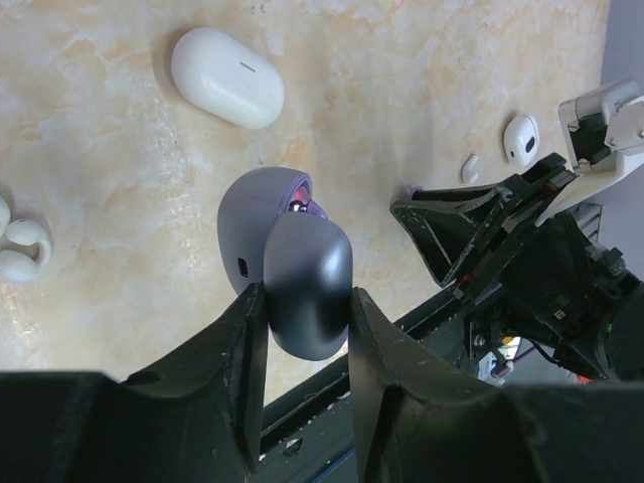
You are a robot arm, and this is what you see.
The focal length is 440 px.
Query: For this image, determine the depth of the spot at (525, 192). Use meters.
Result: 0.257
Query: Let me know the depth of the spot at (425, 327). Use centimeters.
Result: 45.4
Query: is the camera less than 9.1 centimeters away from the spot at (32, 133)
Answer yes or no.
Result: no
